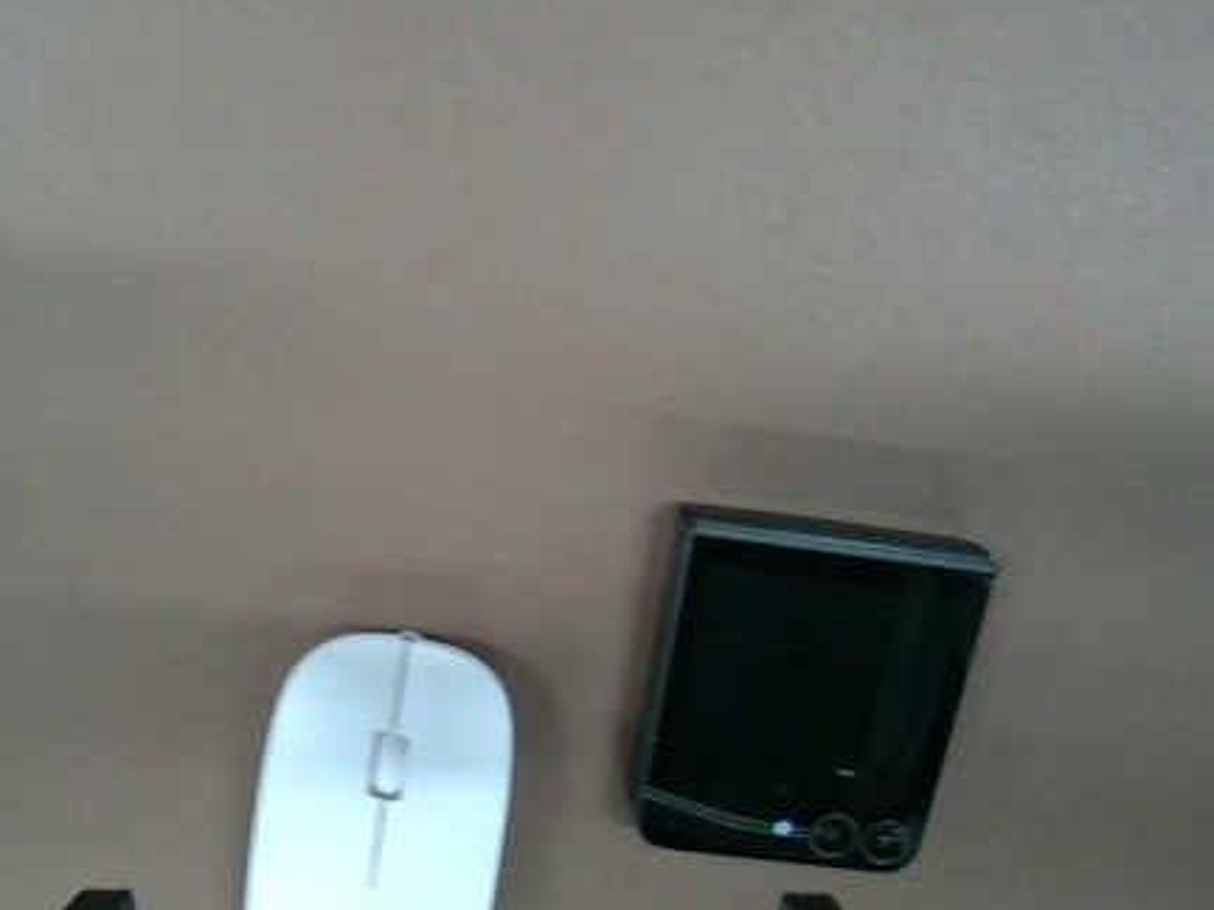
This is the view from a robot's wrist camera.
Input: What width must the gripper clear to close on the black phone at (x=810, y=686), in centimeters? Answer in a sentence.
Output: Measured across, the black phone at (x=810, y=686) comes to 7.2cm.
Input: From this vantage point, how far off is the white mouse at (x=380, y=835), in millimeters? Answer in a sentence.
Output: Looking through the camera, the white mouse at (x=380, y=835) is about 247mm away.
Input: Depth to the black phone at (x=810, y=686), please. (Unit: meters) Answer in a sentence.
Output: From the viewpoint of this photo, the black phone at (x=810, y=686) is 0.250m away.
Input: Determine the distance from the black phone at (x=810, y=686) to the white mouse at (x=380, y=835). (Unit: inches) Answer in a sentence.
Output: The straight-line distance between the black phone at (x=810, y=686) and the white mouse at (x=380, y=835) is 4.1in.
